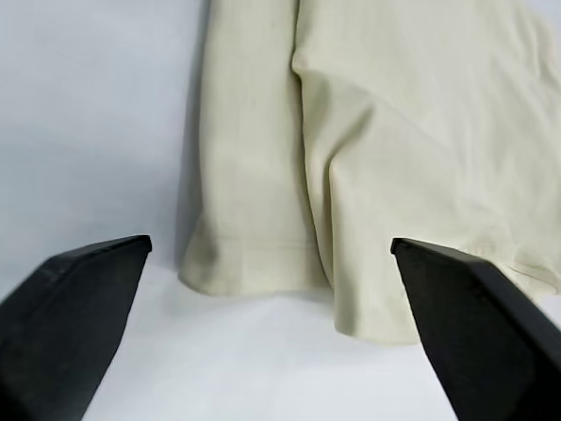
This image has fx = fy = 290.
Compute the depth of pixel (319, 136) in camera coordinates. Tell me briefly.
Along the camera's viewing axis, pixel (319, 136) is 12.7 cm out.

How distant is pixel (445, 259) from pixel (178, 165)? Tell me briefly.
The 3D distance between pixel (178, 165) and pixel (445, 259) comes to 9.9 cm.

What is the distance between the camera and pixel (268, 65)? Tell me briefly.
Pixel (268, 65) has a depth from the camera of 12.6 cm.

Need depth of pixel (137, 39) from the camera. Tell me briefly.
The camera is separated from pixel (137, 39) by 11.0 cm.

